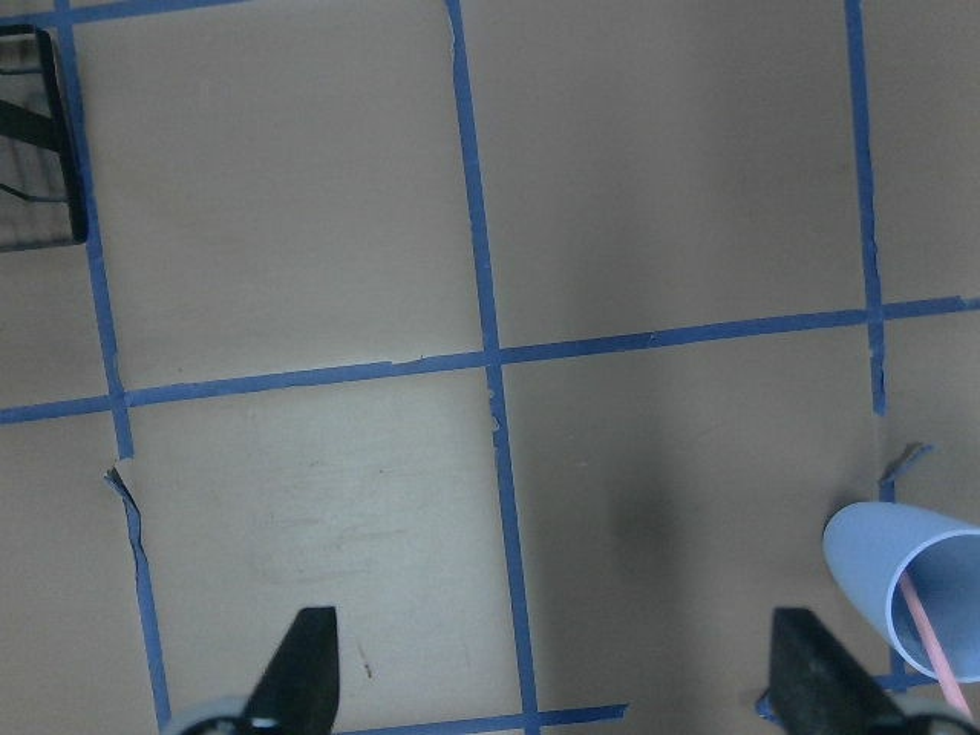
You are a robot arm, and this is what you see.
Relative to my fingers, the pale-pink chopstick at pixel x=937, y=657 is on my right.
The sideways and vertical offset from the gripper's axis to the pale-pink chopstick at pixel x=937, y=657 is 0.21 meters right and 0.11 meters down.
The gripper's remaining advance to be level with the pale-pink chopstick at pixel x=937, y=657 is 0.19 meters.
